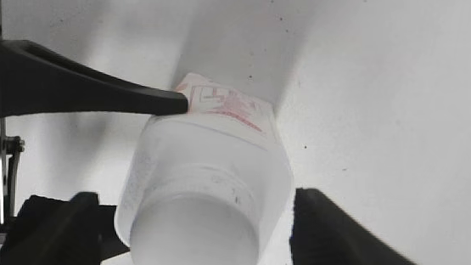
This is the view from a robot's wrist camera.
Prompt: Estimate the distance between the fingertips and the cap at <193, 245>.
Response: 0.7 cm

